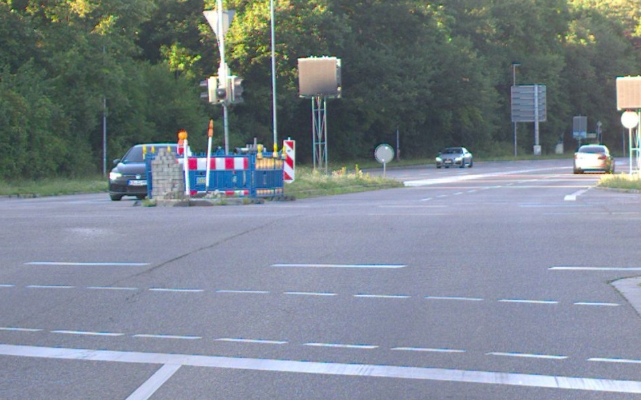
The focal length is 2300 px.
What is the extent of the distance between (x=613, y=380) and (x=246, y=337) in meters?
3.51

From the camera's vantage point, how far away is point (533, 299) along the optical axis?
19.0 metres

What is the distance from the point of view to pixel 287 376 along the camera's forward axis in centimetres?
1391

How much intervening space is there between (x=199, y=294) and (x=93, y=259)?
5669mm

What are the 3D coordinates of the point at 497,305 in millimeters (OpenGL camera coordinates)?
(1443, -851, -18751)

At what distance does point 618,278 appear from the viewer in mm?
21314

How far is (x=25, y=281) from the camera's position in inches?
890

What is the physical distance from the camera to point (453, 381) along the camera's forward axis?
535 inches

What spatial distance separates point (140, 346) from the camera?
51.8 ft

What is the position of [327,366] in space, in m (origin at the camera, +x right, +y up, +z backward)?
(0.04, -1.04, -14.42)

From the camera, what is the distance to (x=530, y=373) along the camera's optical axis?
1395 centimetres

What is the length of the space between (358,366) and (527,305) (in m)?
4.48

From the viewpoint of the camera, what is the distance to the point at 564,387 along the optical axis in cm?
1323

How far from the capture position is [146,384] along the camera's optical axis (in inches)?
538

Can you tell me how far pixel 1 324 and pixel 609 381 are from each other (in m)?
5.80

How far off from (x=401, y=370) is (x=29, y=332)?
3.72 metres

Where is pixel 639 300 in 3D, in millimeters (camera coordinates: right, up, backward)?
(2644, -826, -18971)
